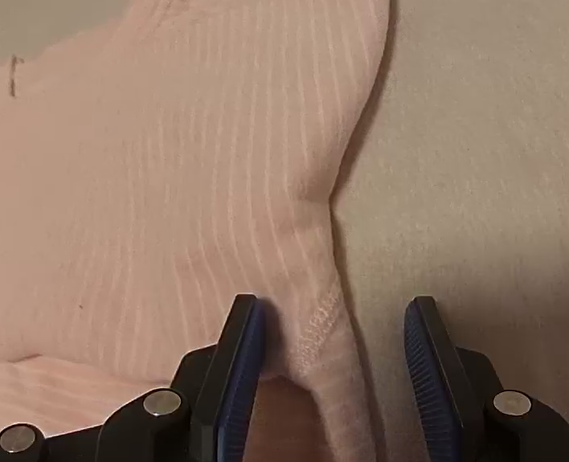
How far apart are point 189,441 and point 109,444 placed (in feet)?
0.045

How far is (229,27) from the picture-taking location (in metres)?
0.190

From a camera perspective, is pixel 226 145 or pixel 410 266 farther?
pixel 226 145

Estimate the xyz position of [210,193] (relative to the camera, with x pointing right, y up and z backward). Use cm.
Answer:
(-2.3, 1.1, -15.1)

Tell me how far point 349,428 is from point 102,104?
6.57 inches

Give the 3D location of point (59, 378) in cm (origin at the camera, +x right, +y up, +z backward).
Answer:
(-7.6, -5.0, -15.0)

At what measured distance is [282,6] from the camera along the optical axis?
0.182 m

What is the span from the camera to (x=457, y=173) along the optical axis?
0.128m

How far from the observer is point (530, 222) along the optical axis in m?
0.114

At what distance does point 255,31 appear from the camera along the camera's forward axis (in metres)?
0.181

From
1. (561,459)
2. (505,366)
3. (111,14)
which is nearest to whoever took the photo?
(561,459)

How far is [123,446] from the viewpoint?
0.223 ft

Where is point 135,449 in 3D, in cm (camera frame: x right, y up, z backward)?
(-2.3, -3.3, -6.8)

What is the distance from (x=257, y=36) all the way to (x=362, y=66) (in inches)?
2.03

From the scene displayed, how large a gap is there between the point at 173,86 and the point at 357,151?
3.31 inches

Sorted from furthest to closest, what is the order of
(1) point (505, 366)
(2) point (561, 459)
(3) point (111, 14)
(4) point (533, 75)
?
(3) point (111, 14) → (4) point (533, 75) → (1) point (505, 366) → (2) point (561, 459)

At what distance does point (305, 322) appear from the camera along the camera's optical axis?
4.78 inches

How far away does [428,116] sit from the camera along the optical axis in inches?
5.48

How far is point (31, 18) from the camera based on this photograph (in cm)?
31.5

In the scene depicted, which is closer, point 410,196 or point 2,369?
point 410,196

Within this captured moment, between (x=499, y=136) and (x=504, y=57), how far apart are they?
0.101 ft

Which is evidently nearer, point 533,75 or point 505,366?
point 505,366

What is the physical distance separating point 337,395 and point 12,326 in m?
0.131
